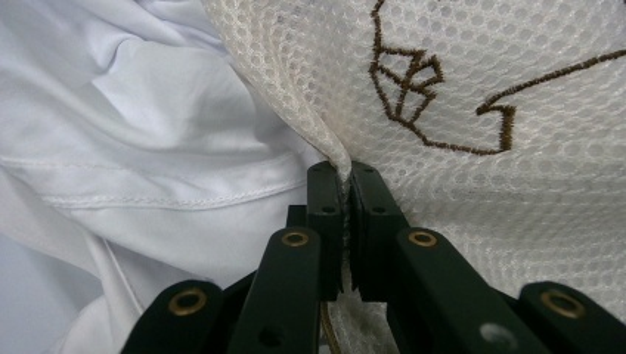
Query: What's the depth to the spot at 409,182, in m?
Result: 0.124
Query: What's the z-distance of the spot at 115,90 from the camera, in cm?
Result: 15.8
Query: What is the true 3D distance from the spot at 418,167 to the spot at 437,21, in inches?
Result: 2.1
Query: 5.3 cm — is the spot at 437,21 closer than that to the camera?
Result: No.
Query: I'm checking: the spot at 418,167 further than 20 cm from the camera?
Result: No.
